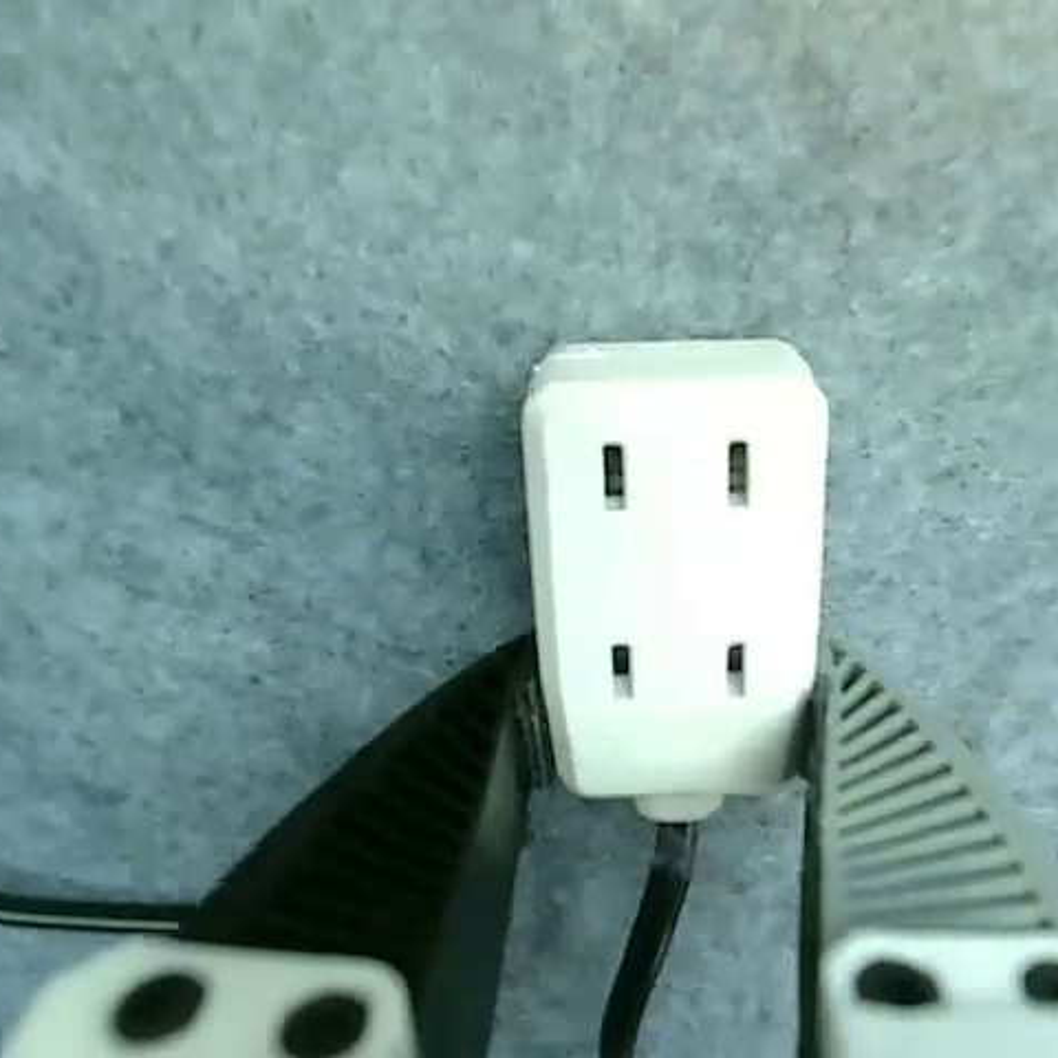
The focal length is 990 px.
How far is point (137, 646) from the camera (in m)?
0.144
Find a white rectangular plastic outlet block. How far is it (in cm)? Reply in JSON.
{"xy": [673, 452], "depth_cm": 10.7}
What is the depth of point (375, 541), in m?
0.139
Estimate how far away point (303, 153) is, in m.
0.121
